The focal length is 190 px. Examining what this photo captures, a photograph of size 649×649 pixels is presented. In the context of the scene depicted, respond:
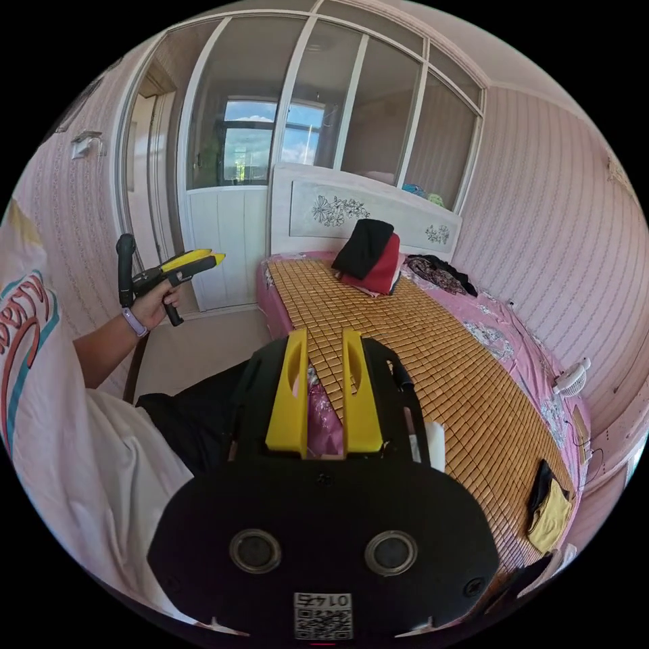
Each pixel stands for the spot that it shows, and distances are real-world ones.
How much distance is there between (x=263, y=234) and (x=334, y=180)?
0.649m

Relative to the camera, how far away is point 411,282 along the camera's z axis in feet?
4.162

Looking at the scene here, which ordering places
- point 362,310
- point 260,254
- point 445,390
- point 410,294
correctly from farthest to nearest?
point 260,254 > point 410,294 > point 362,310 > point 445,390

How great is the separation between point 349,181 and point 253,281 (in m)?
1.102

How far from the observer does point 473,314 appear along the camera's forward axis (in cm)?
112.4

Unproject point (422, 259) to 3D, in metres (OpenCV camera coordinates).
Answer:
(0.888, -0.648, 1.541)

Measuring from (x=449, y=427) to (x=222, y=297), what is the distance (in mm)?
1779

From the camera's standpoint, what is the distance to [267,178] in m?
1.035

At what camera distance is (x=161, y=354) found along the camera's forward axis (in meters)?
1.184

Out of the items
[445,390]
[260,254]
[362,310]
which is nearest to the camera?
[445,390]

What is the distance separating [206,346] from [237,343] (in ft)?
0.857

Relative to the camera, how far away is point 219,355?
130.0 cm

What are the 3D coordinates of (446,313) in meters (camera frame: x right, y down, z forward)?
(0.757, -0.108, 1.052)

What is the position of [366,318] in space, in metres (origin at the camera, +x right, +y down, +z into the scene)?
(0.187, -0.058, 0.862)

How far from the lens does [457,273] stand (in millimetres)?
1495

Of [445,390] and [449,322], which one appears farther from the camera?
[449,322]

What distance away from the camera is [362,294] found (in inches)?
39.87

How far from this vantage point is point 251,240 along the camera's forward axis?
1.283m

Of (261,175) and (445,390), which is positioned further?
(261,175)

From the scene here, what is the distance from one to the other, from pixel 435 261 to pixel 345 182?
1.064 meters

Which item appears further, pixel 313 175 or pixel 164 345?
pixel 164 345

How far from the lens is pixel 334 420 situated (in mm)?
514

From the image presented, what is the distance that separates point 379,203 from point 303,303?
1.098 m
